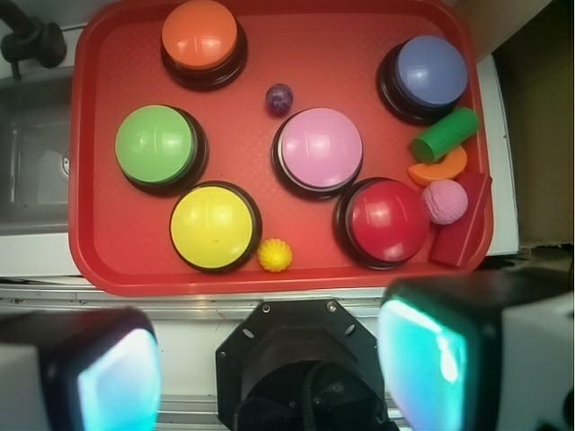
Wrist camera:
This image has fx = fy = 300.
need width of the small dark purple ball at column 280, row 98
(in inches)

approximately 1.0 in

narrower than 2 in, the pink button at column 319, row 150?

no

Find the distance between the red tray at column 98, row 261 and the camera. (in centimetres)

approximately 27.6 cm

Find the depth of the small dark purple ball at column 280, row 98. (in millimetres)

approximately 266 mm

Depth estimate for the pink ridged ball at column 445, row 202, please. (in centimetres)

approximately 25.8 cm

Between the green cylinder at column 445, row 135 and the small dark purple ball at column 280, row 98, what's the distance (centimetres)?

approximately 15.3 cm

